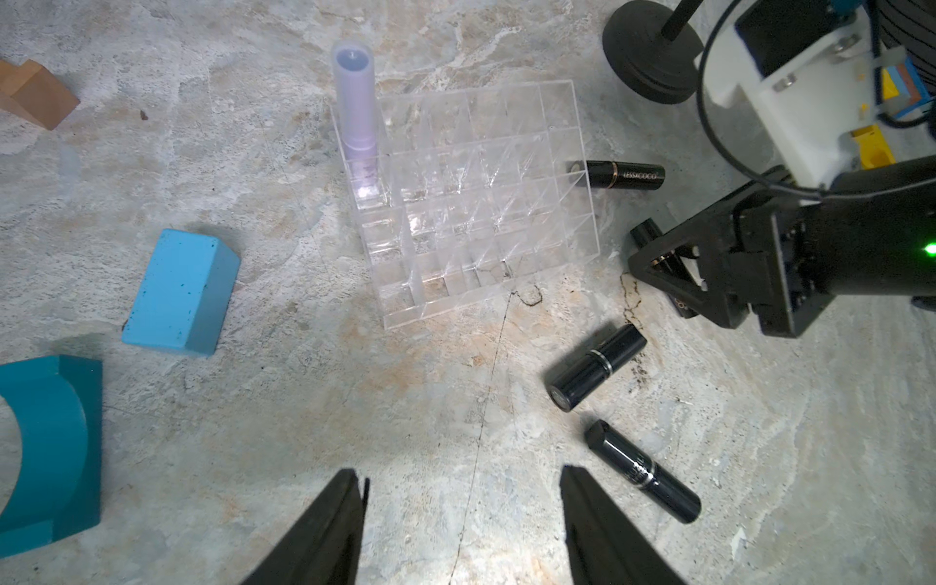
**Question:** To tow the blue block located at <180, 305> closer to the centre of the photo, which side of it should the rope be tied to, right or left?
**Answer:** right

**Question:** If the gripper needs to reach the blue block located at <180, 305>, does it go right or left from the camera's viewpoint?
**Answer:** left

